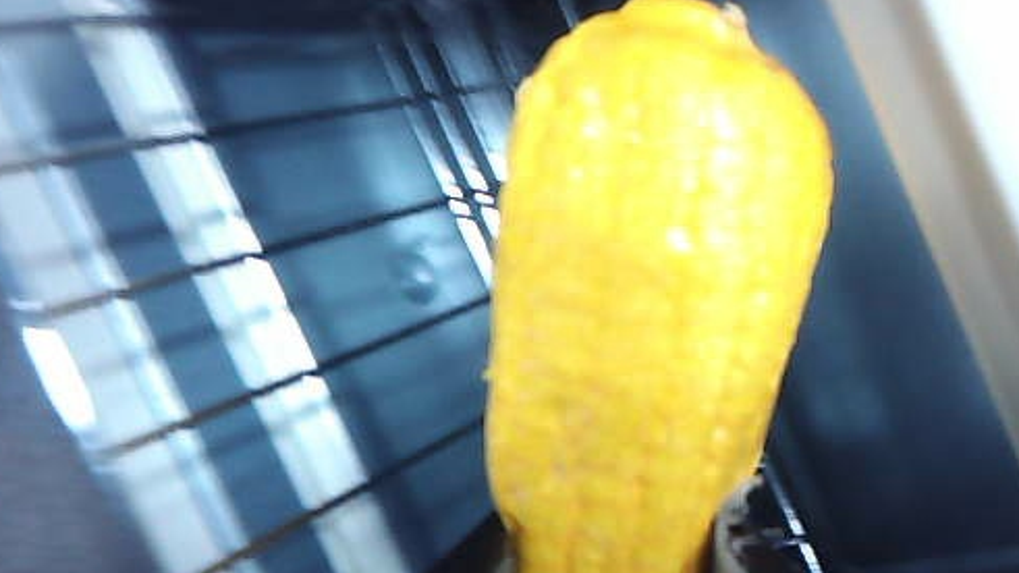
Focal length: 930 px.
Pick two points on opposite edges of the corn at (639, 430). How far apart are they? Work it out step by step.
True span ≈ 3.9 cm
Edge pixels: (488, 410), (759, 446)
Apparent span = √((759 - 488)² + (446 - 410)²) = 273 px
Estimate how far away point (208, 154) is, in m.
0.234
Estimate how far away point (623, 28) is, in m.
0.115
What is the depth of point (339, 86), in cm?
26.4
